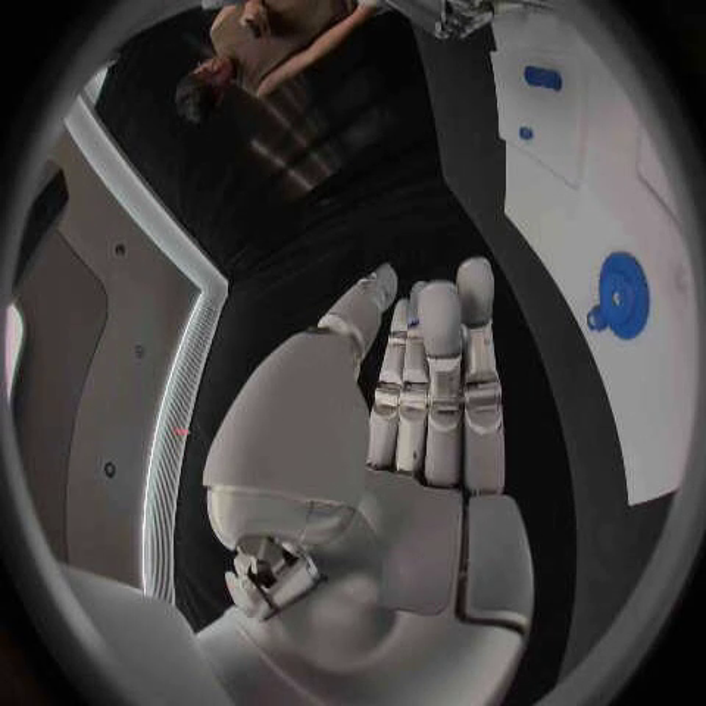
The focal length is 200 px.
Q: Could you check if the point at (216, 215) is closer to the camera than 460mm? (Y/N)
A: N
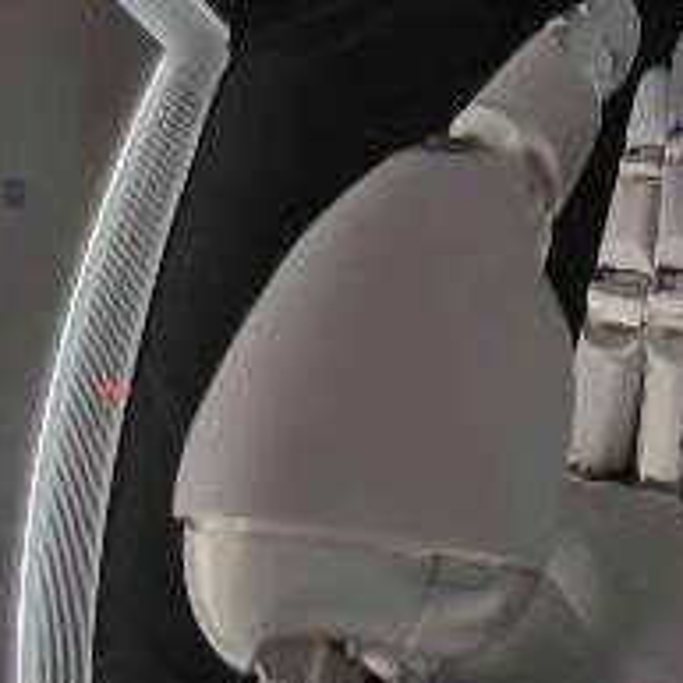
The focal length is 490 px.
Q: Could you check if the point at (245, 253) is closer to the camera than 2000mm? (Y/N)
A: Y
